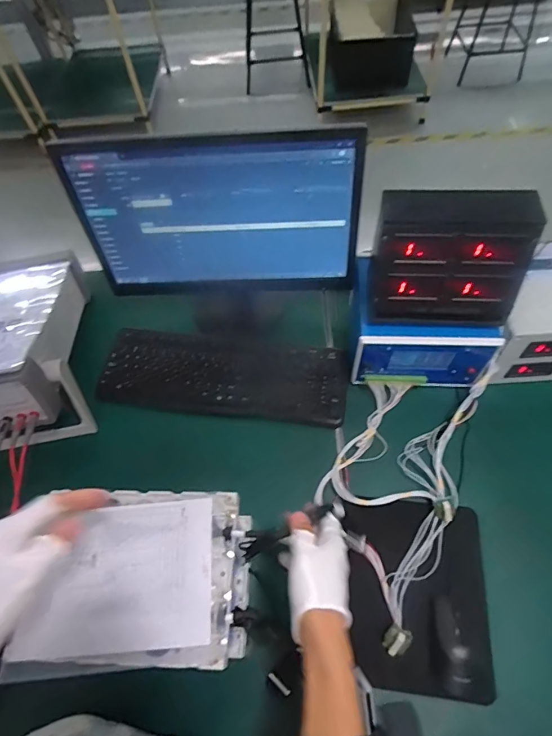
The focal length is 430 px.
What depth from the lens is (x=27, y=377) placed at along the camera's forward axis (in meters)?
0.600

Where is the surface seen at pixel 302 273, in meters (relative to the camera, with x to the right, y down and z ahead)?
(0.047, -0.165, 0.748)

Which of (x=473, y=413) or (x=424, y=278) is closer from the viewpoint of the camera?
(x=424, y=278)

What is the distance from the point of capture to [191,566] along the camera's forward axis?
1.554ft

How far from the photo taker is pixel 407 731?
37.0 centimetres

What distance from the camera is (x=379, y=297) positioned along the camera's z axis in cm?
59.2

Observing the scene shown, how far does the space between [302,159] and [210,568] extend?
20.80 inches

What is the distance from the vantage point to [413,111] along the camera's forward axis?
215.9 centimetres

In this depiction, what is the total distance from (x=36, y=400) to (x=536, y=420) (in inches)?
30.96

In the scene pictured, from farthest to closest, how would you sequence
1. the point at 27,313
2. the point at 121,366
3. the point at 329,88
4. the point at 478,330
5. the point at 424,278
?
1. the point at 329,88
2. the point at 121,366
3. the point at 27,313
4. the point at 478,330
5. the point at 424,278

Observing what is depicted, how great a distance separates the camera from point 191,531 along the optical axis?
492 mm

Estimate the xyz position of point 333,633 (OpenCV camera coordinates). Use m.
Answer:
(0.052, 0.241, 0.388)

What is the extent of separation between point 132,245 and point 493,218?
541 mm

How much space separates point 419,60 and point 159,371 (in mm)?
2408

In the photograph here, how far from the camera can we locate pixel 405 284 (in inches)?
22.58

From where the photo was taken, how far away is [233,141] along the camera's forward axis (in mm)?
576

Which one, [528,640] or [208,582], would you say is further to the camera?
[528,640]

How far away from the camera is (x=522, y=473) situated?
2.324 ft

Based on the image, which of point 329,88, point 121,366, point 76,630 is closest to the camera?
point 76,630

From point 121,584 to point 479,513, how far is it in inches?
22.22

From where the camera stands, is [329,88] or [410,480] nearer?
[410,480]

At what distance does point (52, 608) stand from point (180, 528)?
15.4cm

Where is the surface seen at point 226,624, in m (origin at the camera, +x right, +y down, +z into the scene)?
(-0.053, 0.271, 0.452)
